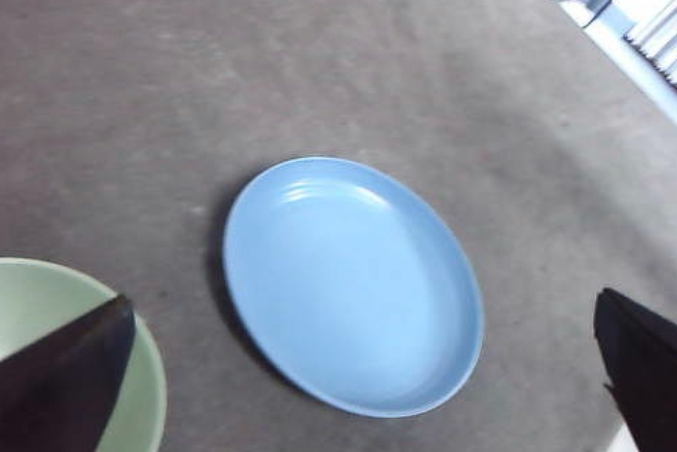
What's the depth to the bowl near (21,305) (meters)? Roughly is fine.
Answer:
about 0.31 meters
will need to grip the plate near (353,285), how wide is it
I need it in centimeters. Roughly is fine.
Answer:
about 20 centimeters
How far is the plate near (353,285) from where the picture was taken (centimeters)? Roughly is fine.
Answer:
about 45 centimeters
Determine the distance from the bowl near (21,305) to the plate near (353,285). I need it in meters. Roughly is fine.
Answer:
about 0.22 meters
